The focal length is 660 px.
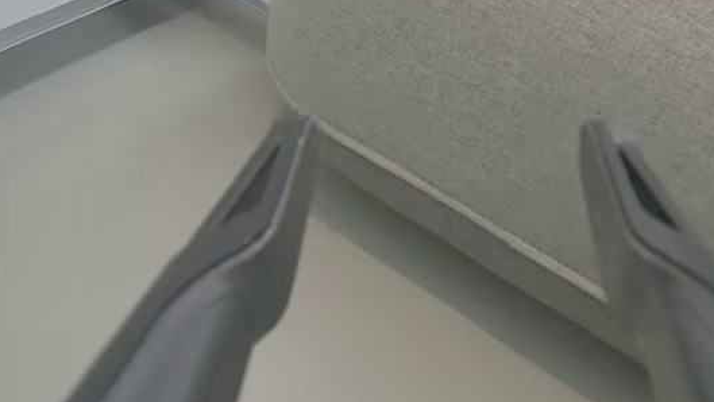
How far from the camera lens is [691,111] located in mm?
295

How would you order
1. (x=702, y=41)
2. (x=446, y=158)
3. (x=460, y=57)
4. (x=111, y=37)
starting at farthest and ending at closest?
(x=111, y=37), (x=446, y=158), (x=460, y=57), (x=702, y=41)

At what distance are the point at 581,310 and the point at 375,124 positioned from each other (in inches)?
7.13

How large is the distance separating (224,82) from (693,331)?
628 mm

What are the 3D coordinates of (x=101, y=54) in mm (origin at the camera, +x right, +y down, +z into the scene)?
(-252, -147, 669)

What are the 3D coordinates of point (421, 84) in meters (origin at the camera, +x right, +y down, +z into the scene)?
(0.039, -0.069, 0.385)

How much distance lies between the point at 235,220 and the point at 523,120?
0.294m

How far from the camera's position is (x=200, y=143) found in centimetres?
60.5

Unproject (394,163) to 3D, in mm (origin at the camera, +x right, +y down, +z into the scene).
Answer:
(26, -25, 445)

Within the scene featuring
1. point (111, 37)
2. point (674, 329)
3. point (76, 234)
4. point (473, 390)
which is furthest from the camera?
point (111, 37)

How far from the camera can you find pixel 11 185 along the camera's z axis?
55.1cm

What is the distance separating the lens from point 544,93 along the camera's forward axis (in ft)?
1.102

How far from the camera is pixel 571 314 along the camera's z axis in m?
0.448

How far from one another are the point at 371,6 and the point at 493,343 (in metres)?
0.271

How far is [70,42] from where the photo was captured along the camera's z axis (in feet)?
2.219

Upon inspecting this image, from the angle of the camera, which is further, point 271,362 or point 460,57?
point 271,362

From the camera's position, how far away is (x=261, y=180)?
0.294 ft

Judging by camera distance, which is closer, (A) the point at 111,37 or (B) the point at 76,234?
(B) the point at 76,234

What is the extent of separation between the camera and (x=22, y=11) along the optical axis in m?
0.567

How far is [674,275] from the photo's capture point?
0.078 m

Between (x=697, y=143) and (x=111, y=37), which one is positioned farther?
(x=111, y=37)

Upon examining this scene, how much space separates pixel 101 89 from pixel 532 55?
1.475 ft

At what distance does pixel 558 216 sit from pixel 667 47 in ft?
0.410
